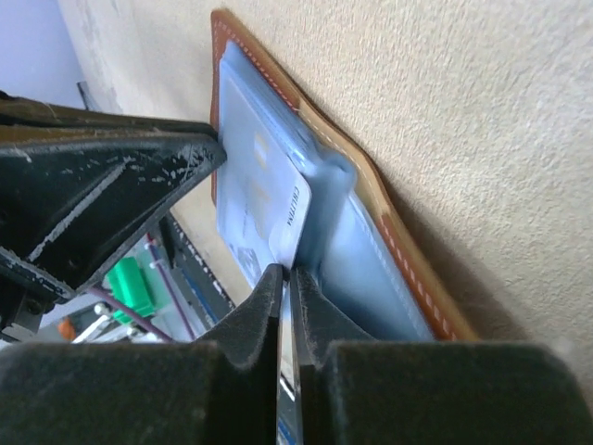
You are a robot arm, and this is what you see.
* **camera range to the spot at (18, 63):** 568 mm
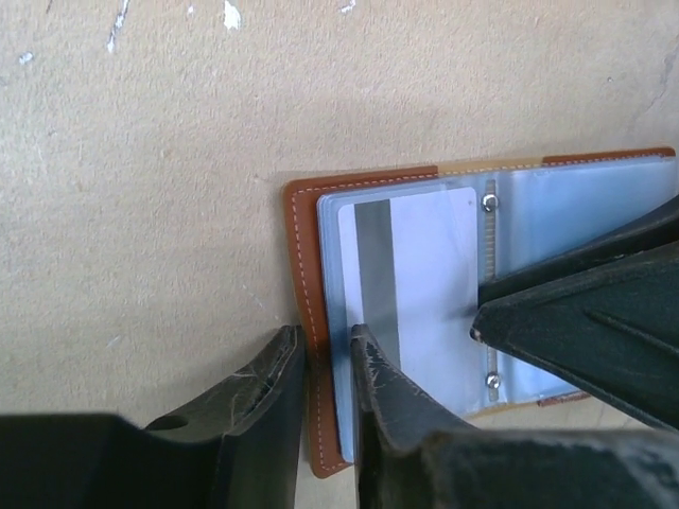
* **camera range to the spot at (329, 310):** 148 mm
